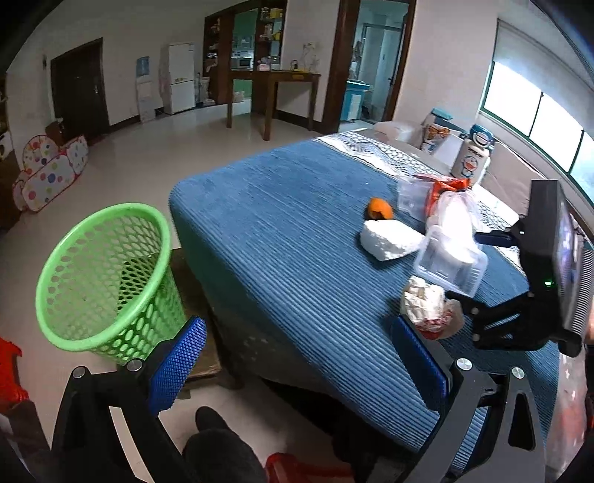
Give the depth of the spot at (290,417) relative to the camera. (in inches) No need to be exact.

24in

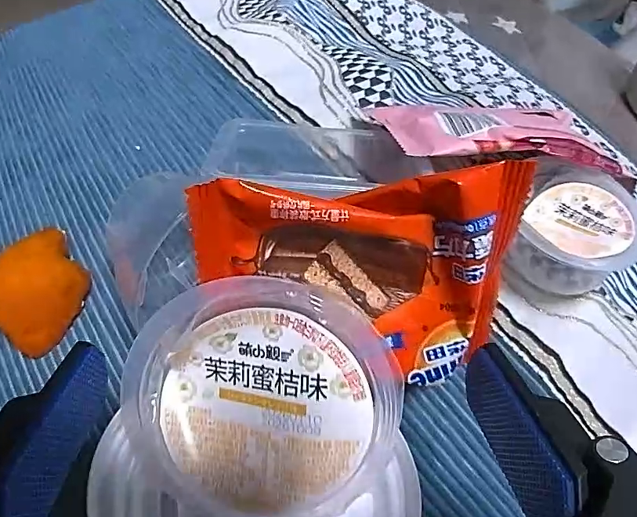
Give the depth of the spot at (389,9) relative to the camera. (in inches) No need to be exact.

13in

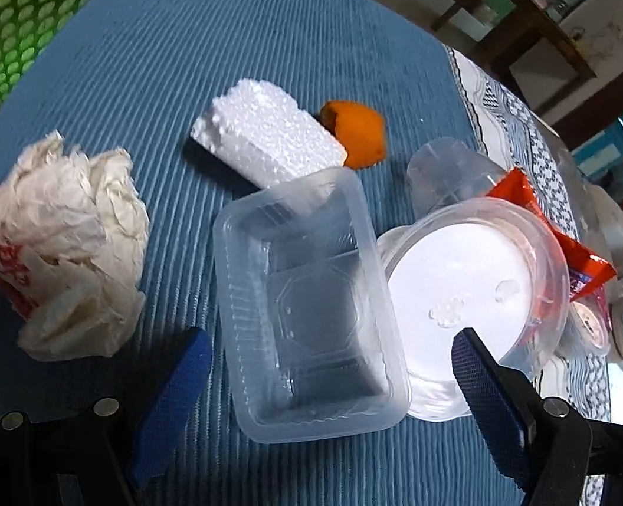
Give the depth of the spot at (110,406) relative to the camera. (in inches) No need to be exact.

3in

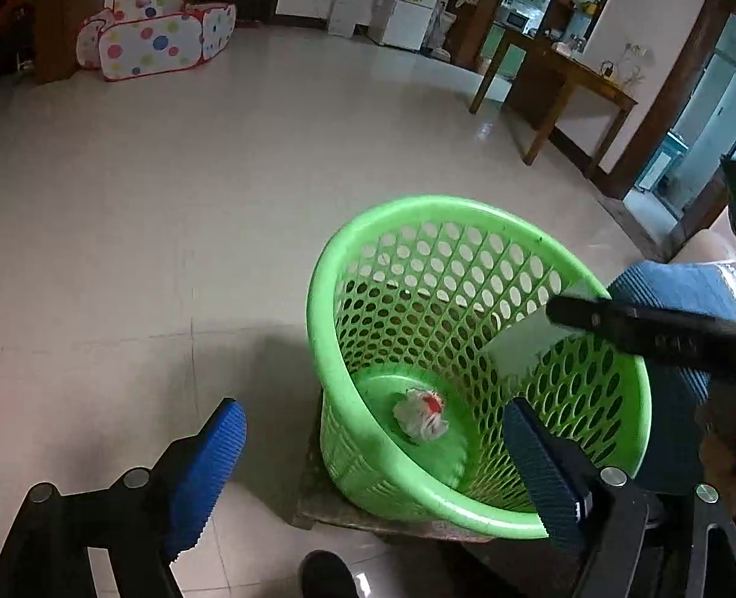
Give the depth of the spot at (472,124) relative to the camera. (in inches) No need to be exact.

92in

